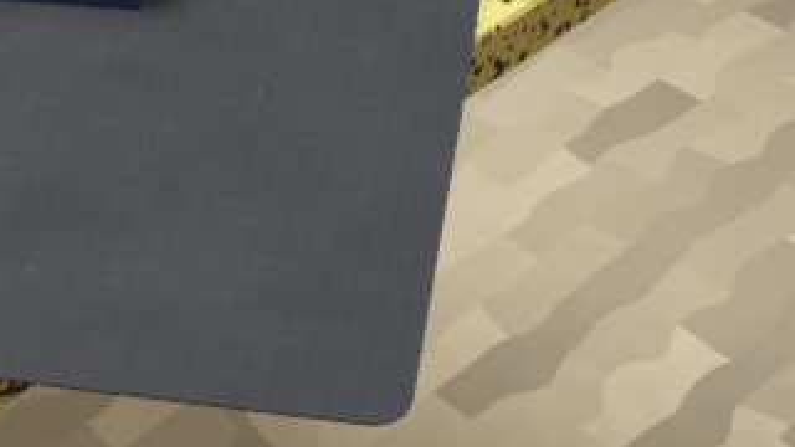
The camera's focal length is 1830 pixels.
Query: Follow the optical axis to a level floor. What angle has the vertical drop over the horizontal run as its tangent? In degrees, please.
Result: 41
